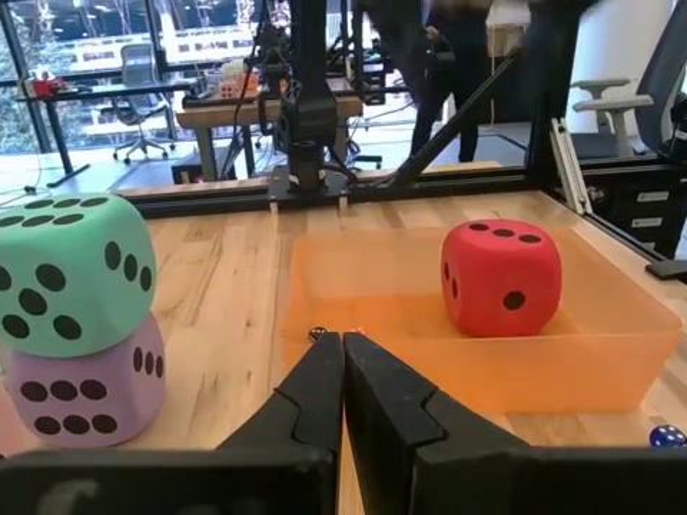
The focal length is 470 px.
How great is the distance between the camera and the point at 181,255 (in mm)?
586

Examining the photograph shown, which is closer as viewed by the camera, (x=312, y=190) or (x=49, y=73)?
(x=312, y=190)

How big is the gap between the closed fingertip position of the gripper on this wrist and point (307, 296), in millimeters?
348

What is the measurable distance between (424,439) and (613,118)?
86.71 inches

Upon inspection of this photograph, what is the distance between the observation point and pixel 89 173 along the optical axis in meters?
3.889

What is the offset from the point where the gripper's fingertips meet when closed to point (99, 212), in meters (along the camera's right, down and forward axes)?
(-0.144, -0.047, 0.151)

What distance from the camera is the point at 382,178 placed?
2.430 ft

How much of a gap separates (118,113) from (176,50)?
0.795 meters

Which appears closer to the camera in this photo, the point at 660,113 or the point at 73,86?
the point at 660,113

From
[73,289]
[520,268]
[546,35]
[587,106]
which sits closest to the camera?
[73,289]

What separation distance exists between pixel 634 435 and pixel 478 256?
0.154 meters

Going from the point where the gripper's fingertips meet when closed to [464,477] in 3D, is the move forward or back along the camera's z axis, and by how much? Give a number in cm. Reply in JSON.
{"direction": "back", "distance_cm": 6.2}

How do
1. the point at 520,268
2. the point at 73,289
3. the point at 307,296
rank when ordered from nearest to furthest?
the point at 73,289 < the point at 520,268 < the point at 307,296

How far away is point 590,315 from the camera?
400 mm

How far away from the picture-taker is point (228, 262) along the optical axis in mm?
562

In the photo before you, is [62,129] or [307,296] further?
[62,129]

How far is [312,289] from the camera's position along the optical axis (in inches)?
18.57

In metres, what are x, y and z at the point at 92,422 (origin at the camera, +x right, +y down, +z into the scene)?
(-0.166, 0.109, 0.291)

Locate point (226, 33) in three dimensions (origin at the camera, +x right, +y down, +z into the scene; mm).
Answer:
(-983, -1881, 3826)

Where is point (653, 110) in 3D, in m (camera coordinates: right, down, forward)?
(1.282, -0.611, 2.038)

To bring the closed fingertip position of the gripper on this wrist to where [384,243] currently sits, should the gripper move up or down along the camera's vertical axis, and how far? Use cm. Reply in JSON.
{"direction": "up", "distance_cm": 3.4}

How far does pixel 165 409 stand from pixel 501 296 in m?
0.274

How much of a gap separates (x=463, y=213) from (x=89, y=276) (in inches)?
20.95

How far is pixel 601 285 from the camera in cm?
38.6

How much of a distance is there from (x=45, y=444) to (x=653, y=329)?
0.419 metres

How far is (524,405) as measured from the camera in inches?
12.74

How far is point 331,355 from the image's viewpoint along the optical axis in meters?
0.089
